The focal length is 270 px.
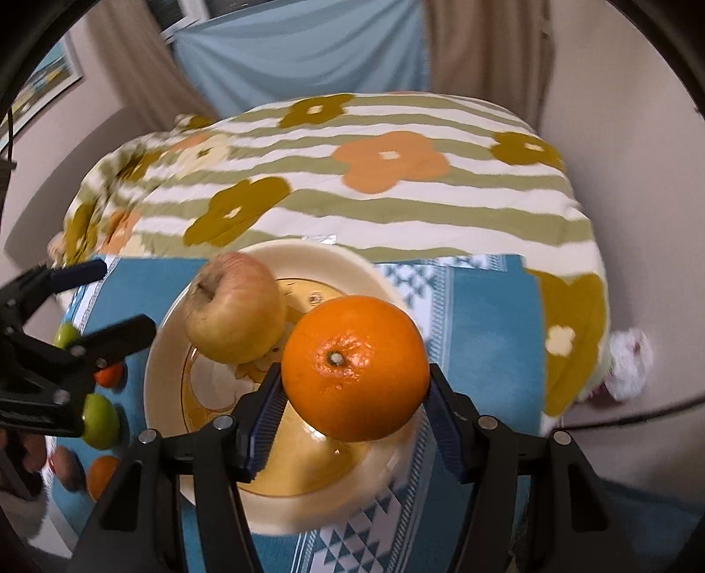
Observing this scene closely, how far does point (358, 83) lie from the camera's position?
1.014 meters

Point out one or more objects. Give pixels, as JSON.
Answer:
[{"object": "tangerine", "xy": [102, 478]}]

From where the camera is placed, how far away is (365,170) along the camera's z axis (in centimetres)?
57.6

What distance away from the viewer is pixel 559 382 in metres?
0.310

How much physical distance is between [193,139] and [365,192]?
0.922 metres

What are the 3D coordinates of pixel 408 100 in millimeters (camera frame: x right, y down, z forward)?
(190, -689, 724)

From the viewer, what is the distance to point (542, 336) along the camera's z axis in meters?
0.155

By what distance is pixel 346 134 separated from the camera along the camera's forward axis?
0.672 meters

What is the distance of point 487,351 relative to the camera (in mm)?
161

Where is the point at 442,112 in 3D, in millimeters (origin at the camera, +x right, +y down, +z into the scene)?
(281, -597, 668)

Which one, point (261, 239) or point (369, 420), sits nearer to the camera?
point (369, 420)

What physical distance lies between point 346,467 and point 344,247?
15.52 inches

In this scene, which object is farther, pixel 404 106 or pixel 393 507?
pixel 404 106

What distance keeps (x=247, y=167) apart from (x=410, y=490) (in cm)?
83.3

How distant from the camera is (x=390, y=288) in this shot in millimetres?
164

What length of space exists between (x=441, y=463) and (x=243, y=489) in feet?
0.418

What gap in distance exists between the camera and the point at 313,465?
0.468 ft

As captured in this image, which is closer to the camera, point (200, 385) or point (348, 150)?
point (200, 385)
